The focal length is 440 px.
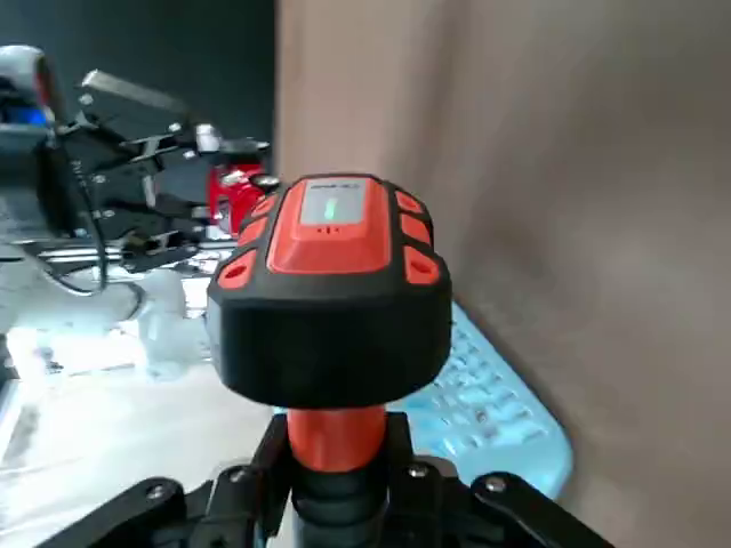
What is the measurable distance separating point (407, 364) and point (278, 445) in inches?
1.77

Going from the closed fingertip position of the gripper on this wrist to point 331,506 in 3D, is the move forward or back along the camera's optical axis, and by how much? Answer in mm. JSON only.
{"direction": "back", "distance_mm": 19}

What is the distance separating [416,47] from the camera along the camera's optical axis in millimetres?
501

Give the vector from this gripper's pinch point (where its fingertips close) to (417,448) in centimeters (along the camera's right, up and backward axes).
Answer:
(4.3, -6.2, -14.2)

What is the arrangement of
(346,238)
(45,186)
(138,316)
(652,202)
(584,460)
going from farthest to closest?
(138,316), (584,460), (45,186), (652,202), (346,238)

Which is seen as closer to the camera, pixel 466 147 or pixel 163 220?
pixel 163 220

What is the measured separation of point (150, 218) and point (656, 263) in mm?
356

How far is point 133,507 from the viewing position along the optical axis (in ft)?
0.31

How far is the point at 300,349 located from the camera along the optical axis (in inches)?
4.27

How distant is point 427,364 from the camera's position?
117mm

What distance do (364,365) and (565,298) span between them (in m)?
0.26

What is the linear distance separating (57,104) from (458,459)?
0.39 m

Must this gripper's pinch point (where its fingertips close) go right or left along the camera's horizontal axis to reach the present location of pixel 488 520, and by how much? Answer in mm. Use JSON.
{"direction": "right", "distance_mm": 35}

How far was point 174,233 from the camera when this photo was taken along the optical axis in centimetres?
36.3

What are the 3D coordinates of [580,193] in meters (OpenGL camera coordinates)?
(0.149, 0.057, -0.306)

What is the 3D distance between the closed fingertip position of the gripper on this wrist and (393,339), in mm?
61

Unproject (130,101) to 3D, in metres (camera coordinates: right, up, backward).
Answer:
(-0.175, 0.130, -0.326)

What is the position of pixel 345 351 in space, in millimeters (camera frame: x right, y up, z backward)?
(-5, -18, -109)

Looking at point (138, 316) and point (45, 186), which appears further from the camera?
point (138, 316)

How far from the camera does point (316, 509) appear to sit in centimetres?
13.7

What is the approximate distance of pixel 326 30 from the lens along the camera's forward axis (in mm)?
805

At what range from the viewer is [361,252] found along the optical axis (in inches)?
4.79

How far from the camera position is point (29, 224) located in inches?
11.81

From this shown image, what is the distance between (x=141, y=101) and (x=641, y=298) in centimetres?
37.3

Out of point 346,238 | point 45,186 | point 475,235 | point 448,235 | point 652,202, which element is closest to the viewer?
point 346,238

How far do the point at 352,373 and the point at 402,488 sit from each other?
29 mm
